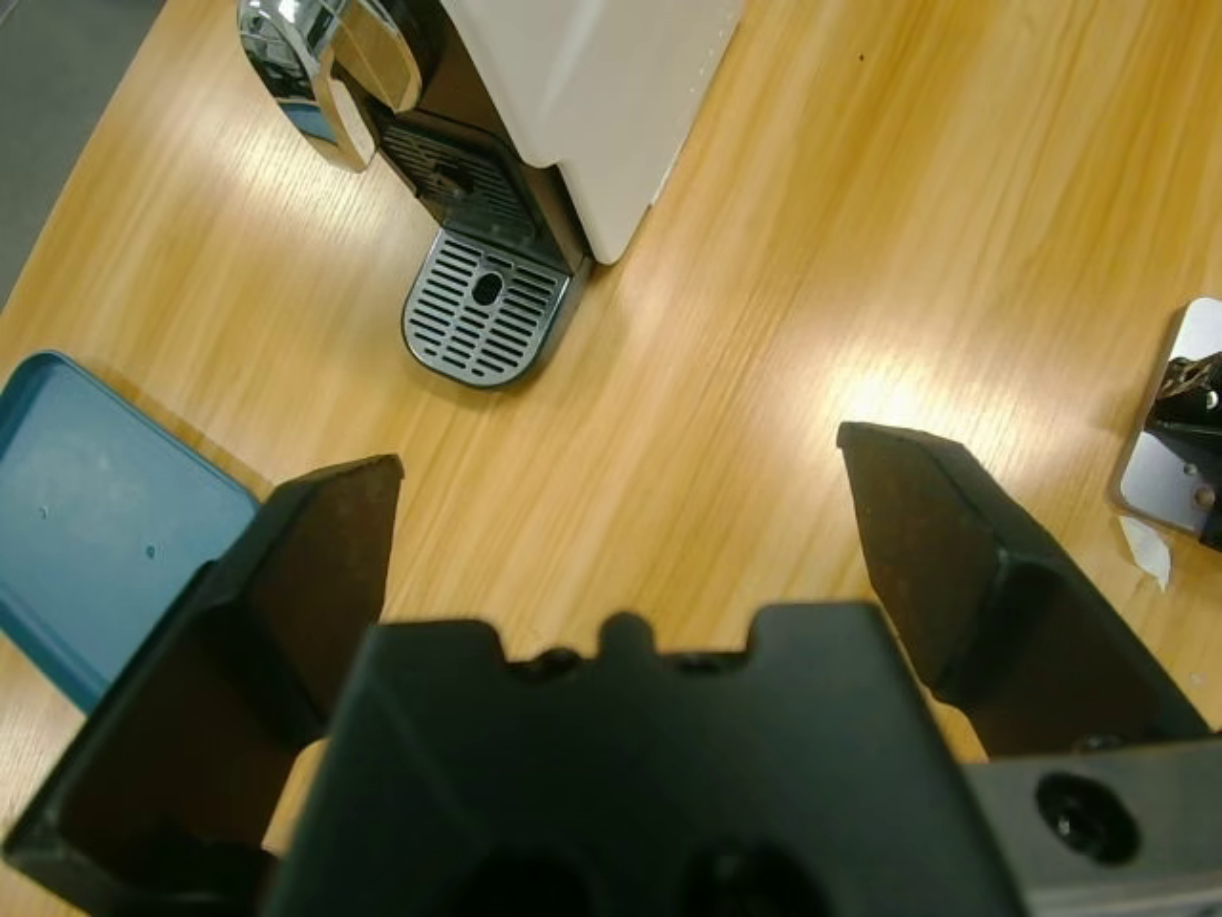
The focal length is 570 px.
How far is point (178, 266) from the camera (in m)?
0.37
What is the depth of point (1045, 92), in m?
0.29
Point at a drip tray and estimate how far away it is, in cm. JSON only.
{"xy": [482, 310], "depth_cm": 30.7}
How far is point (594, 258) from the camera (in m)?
0.31
